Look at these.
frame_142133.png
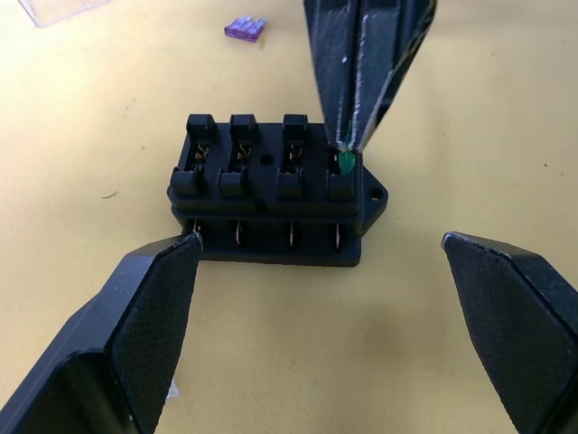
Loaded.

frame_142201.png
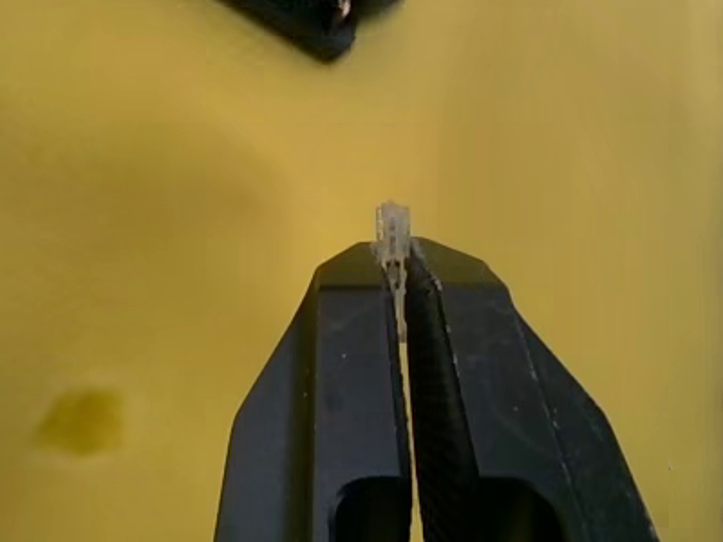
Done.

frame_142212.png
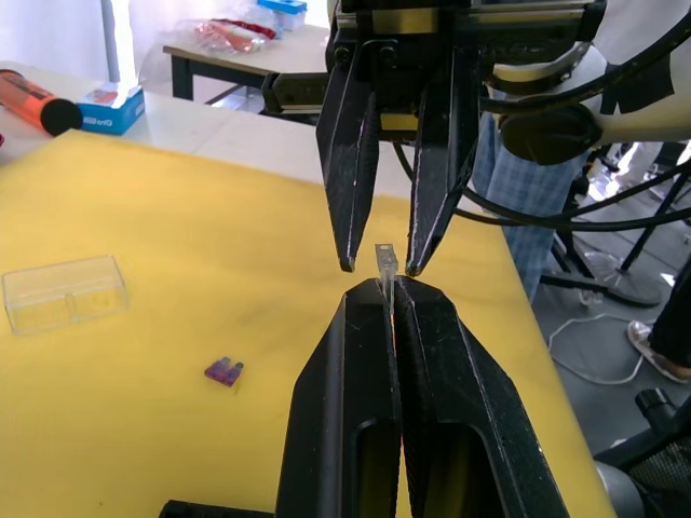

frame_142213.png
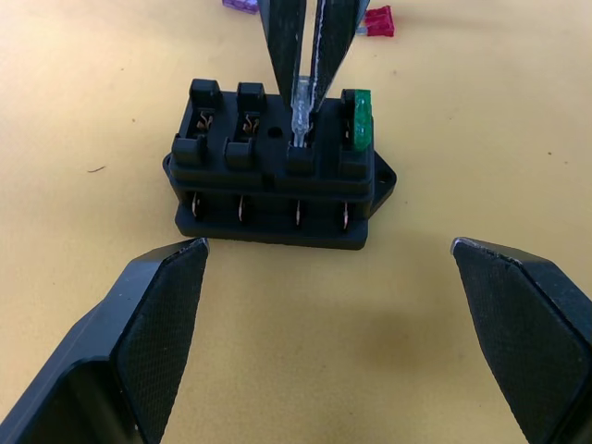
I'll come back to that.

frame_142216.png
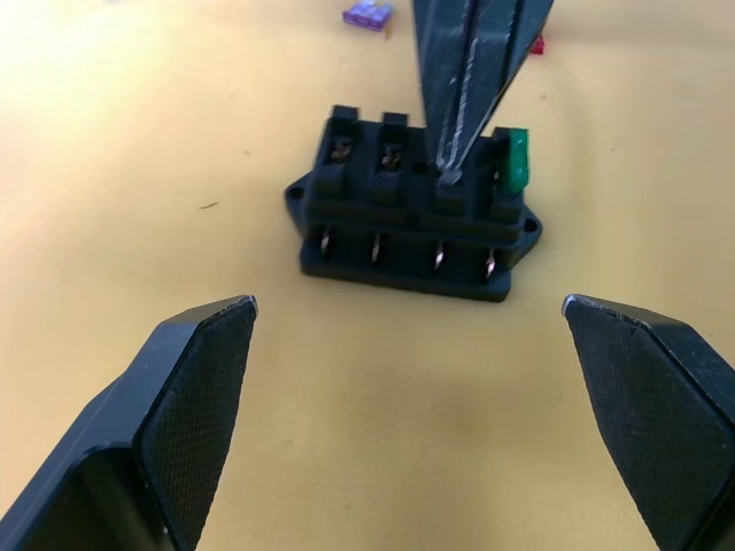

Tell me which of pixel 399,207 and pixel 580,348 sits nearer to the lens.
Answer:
pixel 580,348
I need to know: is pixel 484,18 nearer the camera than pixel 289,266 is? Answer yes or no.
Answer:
yes
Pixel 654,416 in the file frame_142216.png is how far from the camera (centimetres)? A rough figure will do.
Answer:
7
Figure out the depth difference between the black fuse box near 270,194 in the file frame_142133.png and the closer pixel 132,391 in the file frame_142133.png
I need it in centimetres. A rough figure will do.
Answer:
5
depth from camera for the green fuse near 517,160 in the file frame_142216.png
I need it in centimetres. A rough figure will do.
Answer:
12
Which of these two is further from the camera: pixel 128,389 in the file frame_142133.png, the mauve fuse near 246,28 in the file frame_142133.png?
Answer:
mauve fuse near 246,28 in the file frame_142133.png
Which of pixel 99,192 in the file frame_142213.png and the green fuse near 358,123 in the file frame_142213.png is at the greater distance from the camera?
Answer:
pixel 99,192 in the file frame_142213.png
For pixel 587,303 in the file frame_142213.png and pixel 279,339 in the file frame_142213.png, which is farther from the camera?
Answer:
pixel 279,339 in the file frame_142213.png
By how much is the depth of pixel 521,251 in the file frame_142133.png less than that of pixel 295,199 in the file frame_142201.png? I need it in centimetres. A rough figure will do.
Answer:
7
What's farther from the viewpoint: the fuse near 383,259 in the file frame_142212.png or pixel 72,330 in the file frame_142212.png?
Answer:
pixel 72,330 in the file frame_142212.png
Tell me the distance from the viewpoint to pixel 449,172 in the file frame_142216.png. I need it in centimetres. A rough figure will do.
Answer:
12
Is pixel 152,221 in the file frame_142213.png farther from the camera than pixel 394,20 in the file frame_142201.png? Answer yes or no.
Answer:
no
